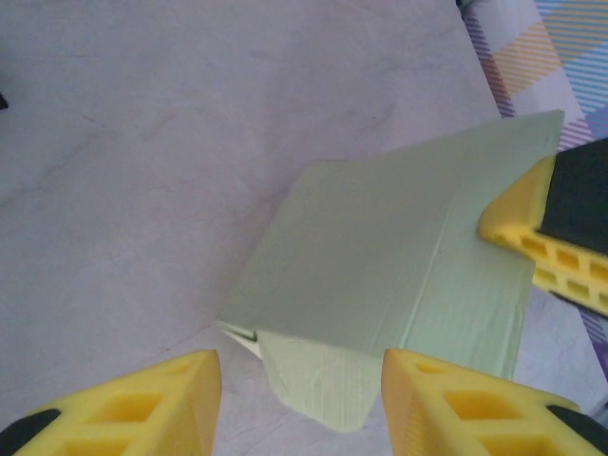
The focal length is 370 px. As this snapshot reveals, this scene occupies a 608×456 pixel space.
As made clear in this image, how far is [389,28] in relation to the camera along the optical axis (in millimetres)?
521

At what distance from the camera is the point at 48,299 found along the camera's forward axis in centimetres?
25.4

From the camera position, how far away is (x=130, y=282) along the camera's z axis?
0.922 ft

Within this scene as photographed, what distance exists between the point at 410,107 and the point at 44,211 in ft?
1.413

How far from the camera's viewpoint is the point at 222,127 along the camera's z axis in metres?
0.354

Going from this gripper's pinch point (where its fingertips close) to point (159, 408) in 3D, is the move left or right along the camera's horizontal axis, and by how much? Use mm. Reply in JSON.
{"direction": "left", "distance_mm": 25}

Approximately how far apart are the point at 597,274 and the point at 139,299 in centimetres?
27.3

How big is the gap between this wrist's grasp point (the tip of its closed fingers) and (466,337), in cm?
7.9

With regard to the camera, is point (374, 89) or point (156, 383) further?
point (374, 89)

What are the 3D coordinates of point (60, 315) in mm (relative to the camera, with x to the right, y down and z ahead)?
(-164, 60, 255)

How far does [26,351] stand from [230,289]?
0.474ft

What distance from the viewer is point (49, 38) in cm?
30.1

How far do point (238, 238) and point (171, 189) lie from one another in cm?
7.1

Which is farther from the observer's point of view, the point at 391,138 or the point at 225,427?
the point at 391,138

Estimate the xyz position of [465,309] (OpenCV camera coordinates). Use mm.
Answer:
(66, 32, 147)

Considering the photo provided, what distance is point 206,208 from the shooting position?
1.066 feet

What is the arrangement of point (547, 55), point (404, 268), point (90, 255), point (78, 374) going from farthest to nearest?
1. point (547, 55)
2. point (90, 255)
3. point (78, 374)
4. point (404, 268)

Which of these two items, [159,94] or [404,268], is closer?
[404,268]

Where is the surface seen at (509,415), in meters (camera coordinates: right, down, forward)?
(0.037, 0.032, 0.064)

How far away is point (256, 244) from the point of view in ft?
1.109

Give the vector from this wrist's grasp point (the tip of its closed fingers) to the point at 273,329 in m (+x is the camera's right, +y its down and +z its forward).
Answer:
(-0.015, 0.020, 0.113)

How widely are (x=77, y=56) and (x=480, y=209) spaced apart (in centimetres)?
33.0

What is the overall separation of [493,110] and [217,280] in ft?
1.734

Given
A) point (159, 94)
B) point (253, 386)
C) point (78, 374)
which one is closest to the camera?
point (78, 374)

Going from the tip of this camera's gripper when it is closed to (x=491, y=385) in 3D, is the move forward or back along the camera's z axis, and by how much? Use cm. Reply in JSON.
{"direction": "back", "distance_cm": 2.2}

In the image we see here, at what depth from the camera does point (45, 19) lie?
0.304m

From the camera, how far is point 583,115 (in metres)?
0.577
